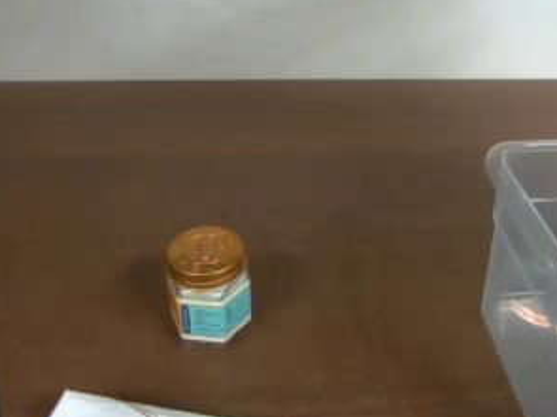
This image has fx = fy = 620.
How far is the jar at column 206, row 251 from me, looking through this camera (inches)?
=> About 12.2 inches.
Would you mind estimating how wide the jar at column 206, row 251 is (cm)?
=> Best guess: 4.1 centimetres.
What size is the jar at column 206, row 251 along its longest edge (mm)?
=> around 60 millimetres
